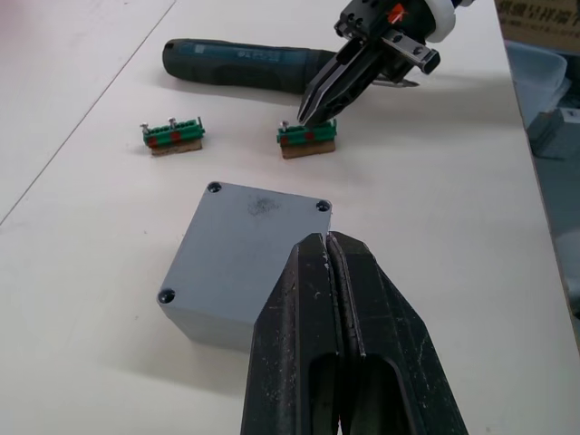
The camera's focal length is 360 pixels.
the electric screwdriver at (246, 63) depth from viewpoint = 31.0cm
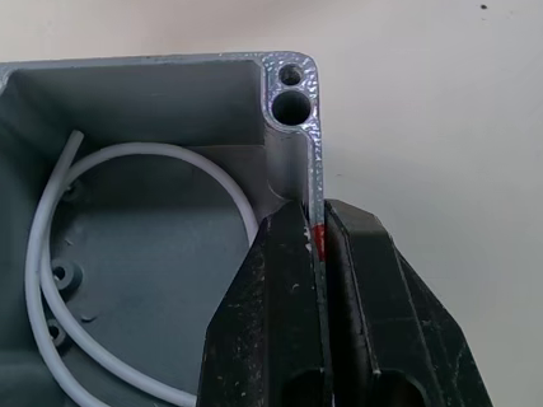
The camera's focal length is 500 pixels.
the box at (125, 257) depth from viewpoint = 12.4cm
